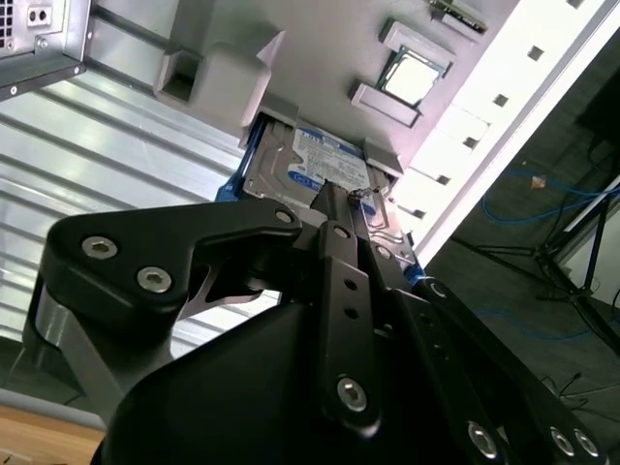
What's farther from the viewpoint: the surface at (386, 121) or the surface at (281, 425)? The surface at (386, 121)
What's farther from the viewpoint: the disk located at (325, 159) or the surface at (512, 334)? The surface at (512, 334)
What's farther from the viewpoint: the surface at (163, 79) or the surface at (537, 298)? The surface at (537, 298)
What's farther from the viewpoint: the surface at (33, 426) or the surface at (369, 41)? The surface at (33, 426)
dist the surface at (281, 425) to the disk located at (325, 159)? 0.22 m
